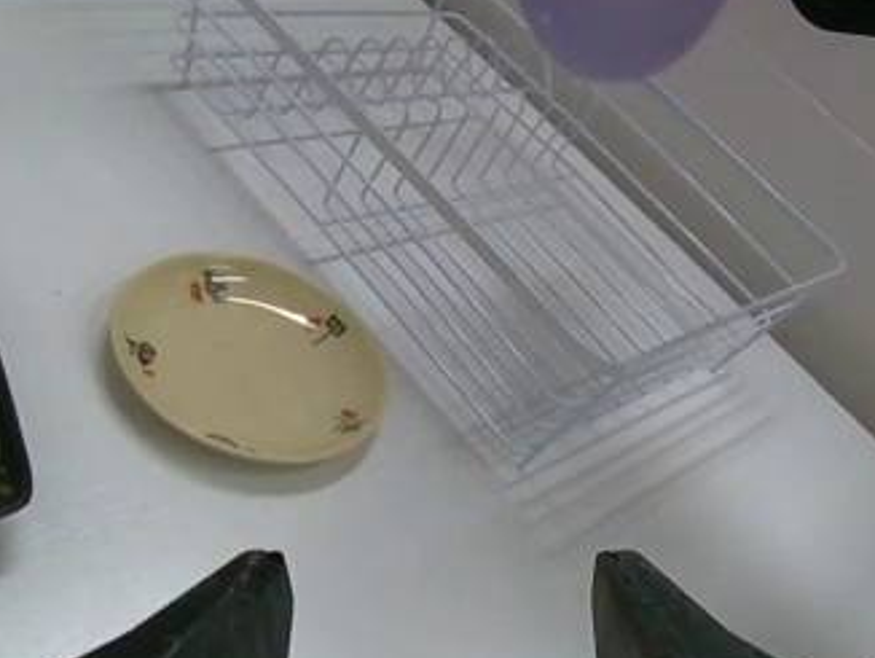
Prompt: the cream plate how wide
Response: 15.2 cm

Prompt: From where this photo was taken, how far away is the dish rack?
Response: 79.9 cm

Prompt: The cream plate — depth?
Response: 57.2 cm

